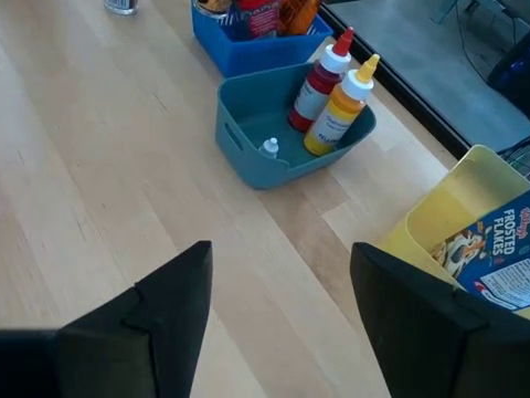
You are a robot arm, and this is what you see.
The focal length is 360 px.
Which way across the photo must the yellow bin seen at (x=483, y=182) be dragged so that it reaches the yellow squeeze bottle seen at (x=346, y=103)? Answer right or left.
left
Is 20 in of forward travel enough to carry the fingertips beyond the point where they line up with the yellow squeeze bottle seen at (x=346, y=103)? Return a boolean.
True
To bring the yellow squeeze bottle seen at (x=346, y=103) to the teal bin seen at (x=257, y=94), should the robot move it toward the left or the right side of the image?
left
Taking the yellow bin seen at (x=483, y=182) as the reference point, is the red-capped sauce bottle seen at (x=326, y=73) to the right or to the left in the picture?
left
